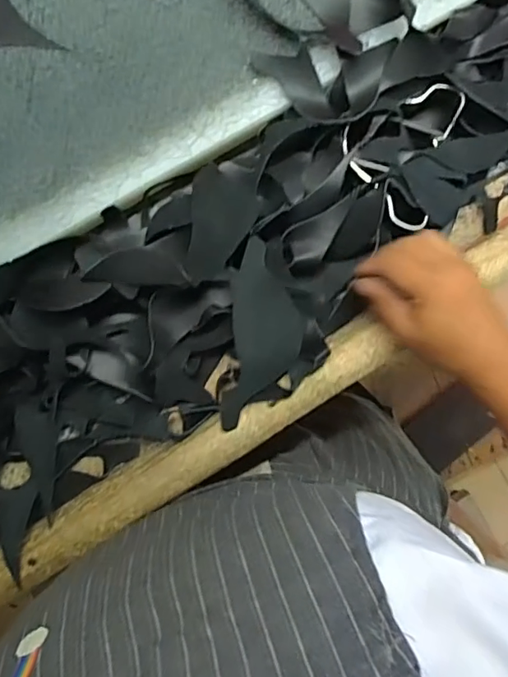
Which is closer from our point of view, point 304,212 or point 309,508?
point 309,508

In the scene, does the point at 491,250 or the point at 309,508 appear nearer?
the point at 309,508

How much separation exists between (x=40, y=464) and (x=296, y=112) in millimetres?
368

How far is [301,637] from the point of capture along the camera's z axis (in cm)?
21.6

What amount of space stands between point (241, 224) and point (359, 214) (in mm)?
102

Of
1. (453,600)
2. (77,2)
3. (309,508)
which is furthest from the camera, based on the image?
(77,2)

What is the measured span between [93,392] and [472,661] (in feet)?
1.156

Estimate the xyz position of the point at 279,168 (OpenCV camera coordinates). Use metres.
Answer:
(0.022, -0.148, 0.469)

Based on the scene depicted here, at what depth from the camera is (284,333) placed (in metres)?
0.448

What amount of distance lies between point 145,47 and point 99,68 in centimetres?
4.2

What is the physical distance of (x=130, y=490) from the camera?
1.415 feet

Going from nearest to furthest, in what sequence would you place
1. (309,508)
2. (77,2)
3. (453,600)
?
1. (453,600)
2. (309,508)
3. (77,2)

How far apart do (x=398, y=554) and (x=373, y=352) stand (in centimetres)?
23.5

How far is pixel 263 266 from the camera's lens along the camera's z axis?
0.449 m

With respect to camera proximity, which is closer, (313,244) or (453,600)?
(453,600)

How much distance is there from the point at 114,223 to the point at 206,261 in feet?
0.322

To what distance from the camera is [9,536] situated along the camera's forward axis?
1.413ft

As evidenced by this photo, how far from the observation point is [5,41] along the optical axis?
0.440 meters

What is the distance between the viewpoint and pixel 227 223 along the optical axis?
43.7cm

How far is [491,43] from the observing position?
0.472m

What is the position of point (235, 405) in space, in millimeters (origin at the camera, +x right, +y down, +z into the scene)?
(-15, 55, 445)

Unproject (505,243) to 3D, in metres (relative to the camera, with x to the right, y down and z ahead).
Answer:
(0.219, -0.083, 0.470)

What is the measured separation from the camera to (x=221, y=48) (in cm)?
45.3
